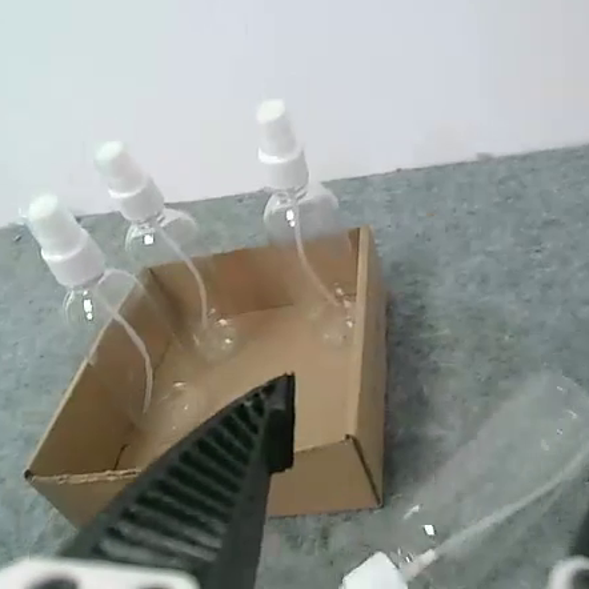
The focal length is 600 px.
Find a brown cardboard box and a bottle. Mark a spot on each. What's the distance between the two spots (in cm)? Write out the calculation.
Brown cardboard box: pixel (89, 452), depth ≈ 36.2 cm
Bottle: pixel (160, 235), depth ≈ 36.5 cm
Difference in the image plane ≈ 13.7 cm
Depth difference = 36.5 - 36.2 = 0.3 cm
Distance = sqrt(difference in the image plane^2 + depth difference^2) = sqrt(13.7^2 + 0.3^2) = 13.7 cm
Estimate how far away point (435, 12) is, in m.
0.474
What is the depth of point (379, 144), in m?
0.555
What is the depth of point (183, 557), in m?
0.085
